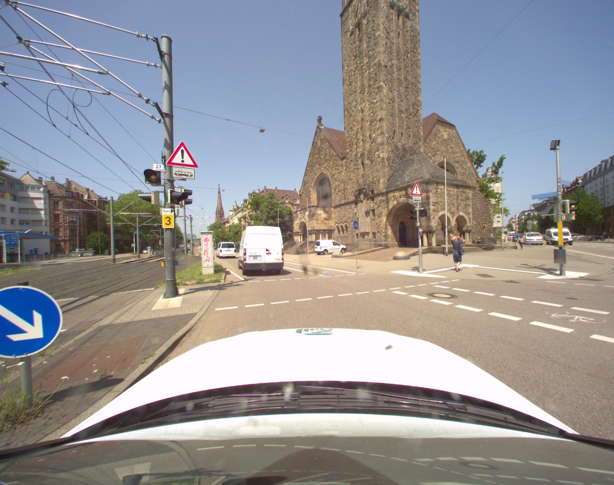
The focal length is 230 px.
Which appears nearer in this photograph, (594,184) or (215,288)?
(215,288)

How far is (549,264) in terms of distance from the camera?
41.8ft

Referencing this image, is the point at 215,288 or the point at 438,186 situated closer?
the point at 215,288

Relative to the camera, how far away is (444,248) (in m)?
19.6

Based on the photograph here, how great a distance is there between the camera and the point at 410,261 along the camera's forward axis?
16.8m

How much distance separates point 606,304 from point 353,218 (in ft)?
84.2

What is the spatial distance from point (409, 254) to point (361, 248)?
9962 mm

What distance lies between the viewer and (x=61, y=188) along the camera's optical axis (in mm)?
62353

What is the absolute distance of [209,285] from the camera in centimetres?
861

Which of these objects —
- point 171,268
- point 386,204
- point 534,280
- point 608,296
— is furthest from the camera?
point 386,204

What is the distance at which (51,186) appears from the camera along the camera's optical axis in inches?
2413

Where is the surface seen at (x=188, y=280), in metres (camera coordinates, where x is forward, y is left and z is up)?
(9.65, 5.16, -1.63)

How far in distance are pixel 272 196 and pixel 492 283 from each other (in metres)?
42.8

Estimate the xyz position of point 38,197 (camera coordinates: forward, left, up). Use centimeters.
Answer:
(5715, 6795, 1063)

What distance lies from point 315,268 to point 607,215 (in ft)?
250

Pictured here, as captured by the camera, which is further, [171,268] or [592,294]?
[171,268]

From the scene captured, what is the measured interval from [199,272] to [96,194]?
94321 millimetres

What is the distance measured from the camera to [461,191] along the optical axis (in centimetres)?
2311

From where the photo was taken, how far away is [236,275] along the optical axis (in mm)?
11884

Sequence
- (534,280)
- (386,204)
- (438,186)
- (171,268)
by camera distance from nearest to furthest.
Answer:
(534,280)
(171,268)
(438,186)
(386,204)

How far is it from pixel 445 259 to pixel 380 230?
10509mm

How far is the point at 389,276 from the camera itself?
437 inches

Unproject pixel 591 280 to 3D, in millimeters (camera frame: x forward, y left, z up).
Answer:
(8868, -10829, -1521)
